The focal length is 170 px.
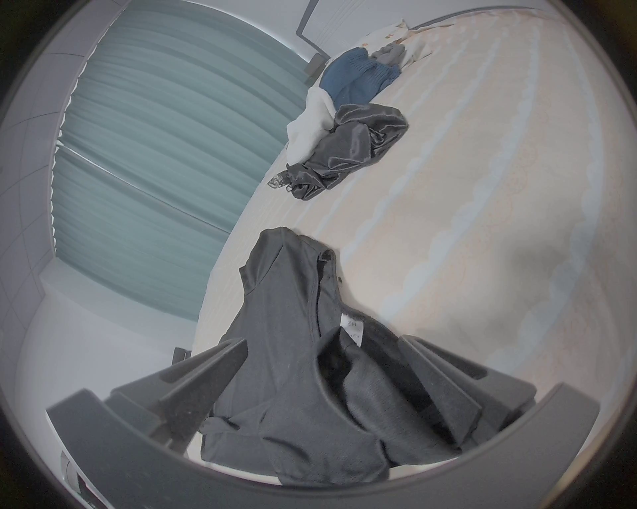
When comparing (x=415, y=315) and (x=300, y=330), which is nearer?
(x=415, y=315)

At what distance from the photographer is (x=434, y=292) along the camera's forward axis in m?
0.099

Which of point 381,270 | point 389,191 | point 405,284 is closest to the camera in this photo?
point 405,284

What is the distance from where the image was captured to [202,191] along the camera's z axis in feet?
4.348

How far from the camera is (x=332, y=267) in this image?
179 mm

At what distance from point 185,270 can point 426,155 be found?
7.477ft

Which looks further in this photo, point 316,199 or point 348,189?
point 316,199

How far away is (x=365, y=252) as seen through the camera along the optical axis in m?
0.160

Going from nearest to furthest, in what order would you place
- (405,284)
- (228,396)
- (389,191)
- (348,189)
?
(405,284), (389,191), (348,189), (228,396)

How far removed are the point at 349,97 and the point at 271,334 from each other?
1.488 feet

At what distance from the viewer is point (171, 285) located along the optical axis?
67.94 inches

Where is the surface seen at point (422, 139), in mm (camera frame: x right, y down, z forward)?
(117, -128, 151)

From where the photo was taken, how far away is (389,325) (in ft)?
0.375

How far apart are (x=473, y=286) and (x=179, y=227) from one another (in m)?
2.016

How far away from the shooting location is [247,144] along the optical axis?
4.064 ft

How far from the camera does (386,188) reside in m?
0.170

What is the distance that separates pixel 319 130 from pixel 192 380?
0.345 m

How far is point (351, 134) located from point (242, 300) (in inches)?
16.13

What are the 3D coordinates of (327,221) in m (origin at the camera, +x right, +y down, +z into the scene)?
(0.013, -0.045, 0.234)

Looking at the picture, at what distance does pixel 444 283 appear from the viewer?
96 mm

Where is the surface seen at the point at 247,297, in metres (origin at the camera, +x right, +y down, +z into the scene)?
(-0.149, 0.090, 0.340)

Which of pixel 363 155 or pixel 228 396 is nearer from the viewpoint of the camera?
pixel 363 155

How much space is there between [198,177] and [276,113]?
866mm
